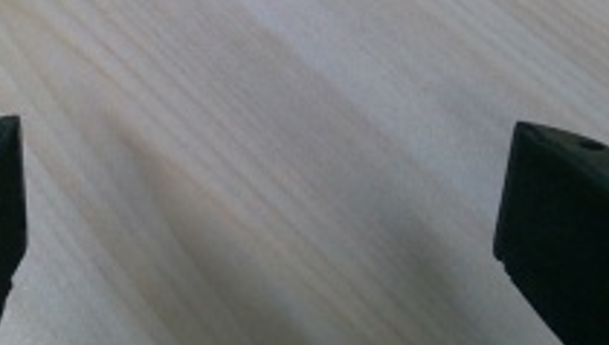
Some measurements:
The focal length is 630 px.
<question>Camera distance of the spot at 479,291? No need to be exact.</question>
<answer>131 mm</answer>
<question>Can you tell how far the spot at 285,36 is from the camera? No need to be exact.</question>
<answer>140 mm</answer>
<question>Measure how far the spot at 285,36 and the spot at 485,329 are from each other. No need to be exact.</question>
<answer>71 mm</answer>
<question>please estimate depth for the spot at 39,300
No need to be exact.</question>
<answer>125 mm</answer>
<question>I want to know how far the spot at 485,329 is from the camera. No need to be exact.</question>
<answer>129 mm</answer>
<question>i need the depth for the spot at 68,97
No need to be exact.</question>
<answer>134 mm</answer>
